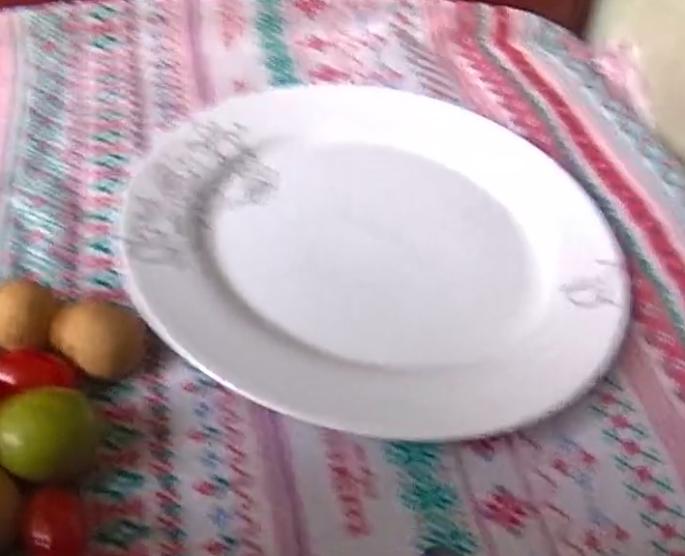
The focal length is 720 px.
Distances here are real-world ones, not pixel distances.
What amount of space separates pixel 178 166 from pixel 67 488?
150 millimetres

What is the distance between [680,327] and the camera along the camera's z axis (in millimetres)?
285

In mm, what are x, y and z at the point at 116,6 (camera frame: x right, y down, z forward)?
(-118, -156, 370)

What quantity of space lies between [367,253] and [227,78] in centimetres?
14.8

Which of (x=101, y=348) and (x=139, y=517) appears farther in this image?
(x=101, y=348)

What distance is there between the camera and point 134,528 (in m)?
0.195

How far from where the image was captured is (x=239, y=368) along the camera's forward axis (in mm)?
225

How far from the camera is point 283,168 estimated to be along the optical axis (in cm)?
31.8

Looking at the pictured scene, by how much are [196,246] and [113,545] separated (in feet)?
0.401

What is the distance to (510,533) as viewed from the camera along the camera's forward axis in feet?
0.686

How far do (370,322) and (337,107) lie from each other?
0.434 feet

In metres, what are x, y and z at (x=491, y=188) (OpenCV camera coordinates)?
(0.069, -0.042, 0.327)

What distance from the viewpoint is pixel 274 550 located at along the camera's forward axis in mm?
195

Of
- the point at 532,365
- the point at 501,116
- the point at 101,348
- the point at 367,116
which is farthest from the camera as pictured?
the point at 501,116

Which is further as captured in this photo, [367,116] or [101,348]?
[367,116]

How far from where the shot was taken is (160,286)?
0.246 m

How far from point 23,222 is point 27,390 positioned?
0.353ft

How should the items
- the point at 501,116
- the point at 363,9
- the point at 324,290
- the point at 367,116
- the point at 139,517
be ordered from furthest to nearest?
the point at 363,9 > the point at 501,116 > the point at 367,116 > the point at 324,290 > the point at 139,517

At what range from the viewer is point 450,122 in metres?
0.347

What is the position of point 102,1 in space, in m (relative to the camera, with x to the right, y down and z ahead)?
(-0.126, -0.159, 0.368)

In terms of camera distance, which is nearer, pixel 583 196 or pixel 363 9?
pixel 583 196

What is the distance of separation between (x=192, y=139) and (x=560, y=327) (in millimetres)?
174

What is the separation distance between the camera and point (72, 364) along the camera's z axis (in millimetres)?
222
